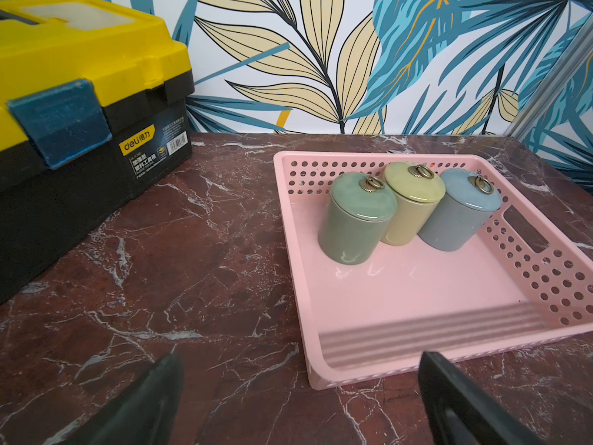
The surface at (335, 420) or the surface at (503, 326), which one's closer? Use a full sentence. From the camera's viewpoint, the closer of the surface at (503, 326) and the surface at (335, 420) is the surface at (335, 420).
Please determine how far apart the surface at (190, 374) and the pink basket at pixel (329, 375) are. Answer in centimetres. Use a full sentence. The surface at (190, 374) and the pink basket at pixel (329, 375) are 13.9 cm apart.
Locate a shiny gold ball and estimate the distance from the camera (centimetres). This photo doesn't show any shiny gold ball.
